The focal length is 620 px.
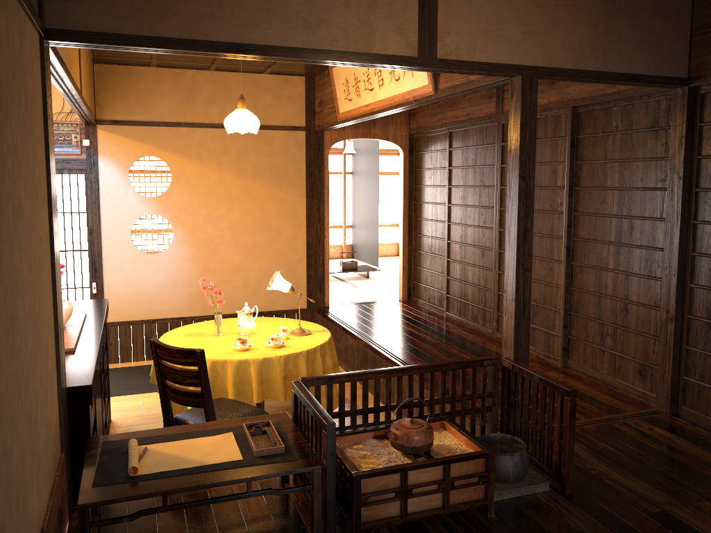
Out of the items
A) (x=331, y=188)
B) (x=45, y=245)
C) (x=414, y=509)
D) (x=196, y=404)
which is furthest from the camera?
(x=331, y=188)

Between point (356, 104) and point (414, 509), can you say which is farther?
point (356, 104)

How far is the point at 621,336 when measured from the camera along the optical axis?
4296mm

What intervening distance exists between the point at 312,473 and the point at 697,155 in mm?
2901

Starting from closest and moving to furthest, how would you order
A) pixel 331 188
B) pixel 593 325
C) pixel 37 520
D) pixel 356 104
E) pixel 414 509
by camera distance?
1. pixel 37 520
2. pixel 414 509
3. pixel 593 325
4. pixel 356 104
5. pixel 331 188

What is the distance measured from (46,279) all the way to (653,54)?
3348mm

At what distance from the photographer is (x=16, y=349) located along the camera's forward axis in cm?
170

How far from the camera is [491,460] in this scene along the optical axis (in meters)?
2.61

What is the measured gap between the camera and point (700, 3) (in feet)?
11.6

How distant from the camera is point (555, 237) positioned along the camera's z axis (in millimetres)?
4824

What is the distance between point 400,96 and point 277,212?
2.61 m

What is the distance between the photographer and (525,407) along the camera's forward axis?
10.3 ft

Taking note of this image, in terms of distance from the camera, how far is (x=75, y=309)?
173 inches

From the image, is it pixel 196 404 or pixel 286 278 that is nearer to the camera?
pixel 196 404

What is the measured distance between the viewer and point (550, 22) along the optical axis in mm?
3269

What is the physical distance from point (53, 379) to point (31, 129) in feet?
3.24

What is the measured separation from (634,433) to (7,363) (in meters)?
3.27

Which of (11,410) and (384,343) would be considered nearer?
(11,410)

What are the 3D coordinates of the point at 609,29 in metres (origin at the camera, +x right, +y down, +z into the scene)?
(1.40, -1.21, 3.40)

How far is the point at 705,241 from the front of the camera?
3.64 m

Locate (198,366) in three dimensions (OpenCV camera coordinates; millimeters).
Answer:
(-867, 654, 3407)

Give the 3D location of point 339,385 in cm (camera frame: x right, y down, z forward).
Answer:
(-8, 67, 302)

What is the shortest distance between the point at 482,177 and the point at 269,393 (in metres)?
2.94
